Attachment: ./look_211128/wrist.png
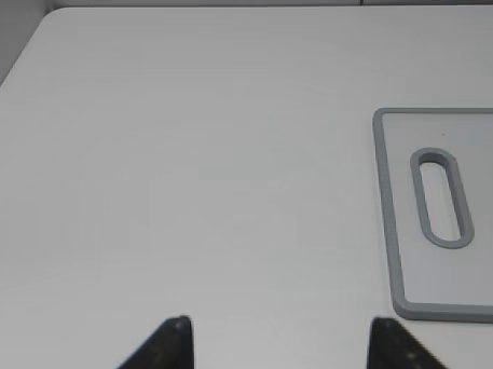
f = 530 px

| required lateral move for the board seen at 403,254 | Right. |
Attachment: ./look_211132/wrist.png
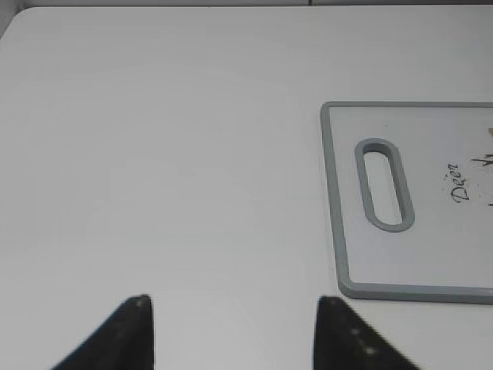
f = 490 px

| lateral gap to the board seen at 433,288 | Right by 15.1 centimeters. |
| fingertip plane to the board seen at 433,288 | 22.0 centimeters. |
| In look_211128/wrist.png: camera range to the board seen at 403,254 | 39.8 centimeters. |
